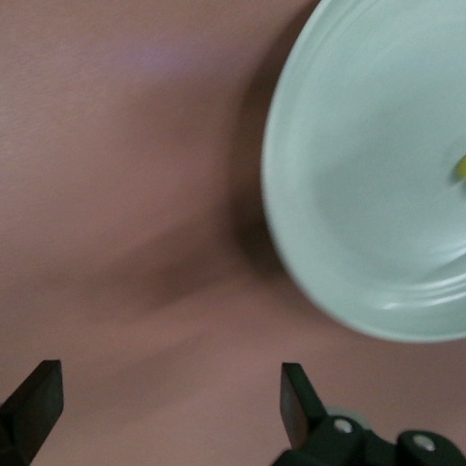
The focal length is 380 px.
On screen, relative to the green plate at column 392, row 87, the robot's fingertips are lower.
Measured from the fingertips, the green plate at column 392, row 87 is 165 millimeters away.
